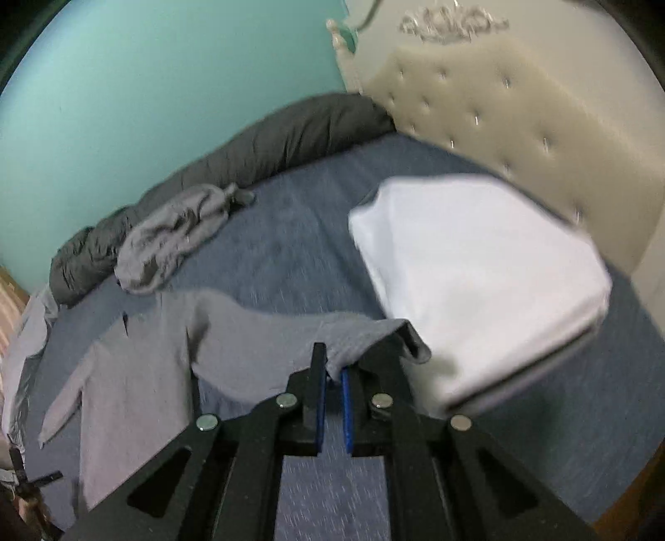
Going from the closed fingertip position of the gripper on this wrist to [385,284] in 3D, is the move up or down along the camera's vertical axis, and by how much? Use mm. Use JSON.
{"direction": "up", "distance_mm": 38}

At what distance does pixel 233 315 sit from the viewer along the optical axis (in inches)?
17.07

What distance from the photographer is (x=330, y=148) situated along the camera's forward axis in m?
0.772

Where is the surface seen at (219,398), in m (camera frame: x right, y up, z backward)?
(-0.179, -0.177, -0.348)

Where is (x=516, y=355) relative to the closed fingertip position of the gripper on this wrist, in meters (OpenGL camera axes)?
(0.134, -0.014, -0.018)

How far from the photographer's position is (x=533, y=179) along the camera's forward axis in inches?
13.92

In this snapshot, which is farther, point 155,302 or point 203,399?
point 155,302

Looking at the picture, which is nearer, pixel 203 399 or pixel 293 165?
pixel 203 399

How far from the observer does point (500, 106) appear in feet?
1.067

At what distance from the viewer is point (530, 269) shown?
0.594ft

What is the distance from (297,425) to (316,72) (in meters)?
1.282

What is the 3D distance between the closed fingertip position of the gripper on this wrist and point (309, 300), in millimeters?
299

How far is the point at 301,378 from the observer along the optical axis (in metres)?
0.093

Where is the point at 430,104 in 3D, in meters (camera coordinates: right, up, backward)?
(0.262, 0.489, -0.521)

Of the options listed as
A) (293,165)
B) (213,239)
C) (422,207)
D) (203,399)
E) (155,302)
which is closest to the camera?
(422,207)

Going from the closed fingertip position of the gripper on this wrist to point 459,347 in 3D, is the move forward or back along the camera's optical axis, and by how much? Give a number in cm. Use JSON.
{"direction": "forward", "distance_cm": 4.2}

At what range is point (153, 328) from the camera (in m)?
0.486

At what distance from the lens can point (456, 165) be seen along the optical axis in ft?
1.711

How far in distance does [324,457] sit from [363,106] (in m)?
0.933

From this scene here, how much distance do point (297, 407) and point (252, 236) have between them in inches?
23.73

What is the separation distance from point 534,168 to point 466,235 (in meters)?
0.314

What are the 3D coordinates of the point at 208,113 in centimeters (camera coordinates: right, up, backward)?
(-55.0, 76.9, -84.5)

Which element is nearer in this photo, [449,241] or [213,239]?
[449,241]

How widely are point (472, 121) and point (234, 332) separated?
66.5 cm

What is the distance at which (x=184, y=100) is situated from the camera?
2.488 feet

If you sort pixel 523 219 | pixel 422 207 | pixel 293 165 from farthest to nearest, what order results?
pixel 293 165 → pixel 422 207 → pixel 523 219

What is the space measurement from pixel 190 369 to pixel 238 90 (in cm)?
110.7
